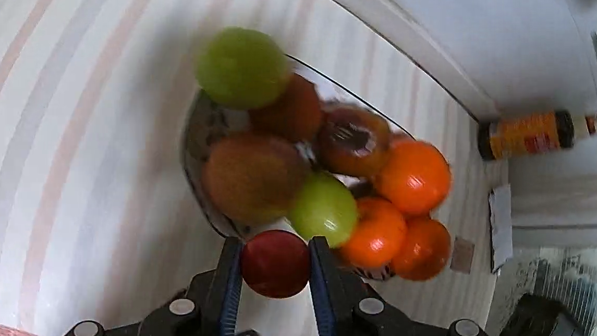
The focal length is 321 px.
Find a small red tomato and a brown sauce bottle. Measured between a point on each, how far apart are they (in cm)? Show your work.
Small red tomato: pixel (274, 261), depth ≈ 10.9 cm
Brown sauce bottle: pixel (531, 134), depth ≈ 36.8 cm
Difference in the image plane ≈ 40.2 cm
Depth difference = 36.8 − 10.9 = 25.9 cm
Total distance = √(difference in the image plane² + depth difference²) = √(40.2² + 25.9²) = 47.8 cm
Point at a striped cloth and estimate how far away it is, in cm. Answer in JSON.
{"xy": [25, 98], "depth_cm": 17.6}
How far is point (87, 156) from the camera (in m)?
0.197
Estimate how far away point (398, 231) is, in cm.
24.3
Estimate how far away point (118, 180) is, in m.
0.207
